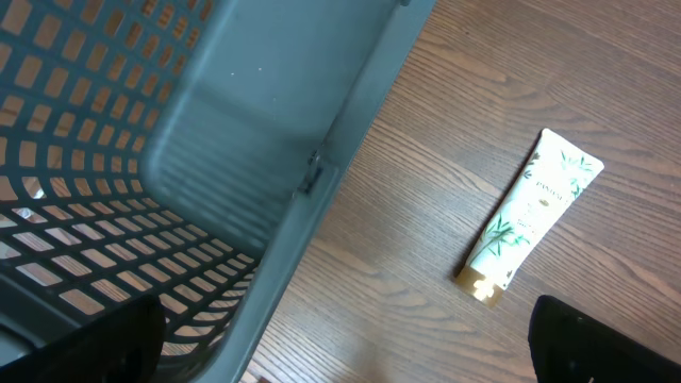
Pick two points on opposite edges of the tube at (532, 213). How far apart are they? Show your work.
Physical size ≈ 21.1 cm
Edge pixels: (480, 299), (574, 146)
Size in pixels = sqrt((574 - 480)^2 + (299 - 146)^2) = 180 px
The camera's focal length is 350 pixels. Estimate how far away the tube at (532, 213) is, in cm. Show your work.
Distance = focal length * physical size / size in pixels = 350 * 21.1 / 180 = 41.0 cm
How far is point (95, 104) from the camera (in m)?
0.351
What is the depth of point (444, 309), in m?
0.420
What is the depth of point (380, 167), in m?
0.434
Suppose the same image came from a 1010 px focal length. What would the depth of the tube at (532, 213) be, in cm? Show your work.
Distance = focal length * physical size / size in pixels = 1010 * 21.1 / 180 = 118.4 cm
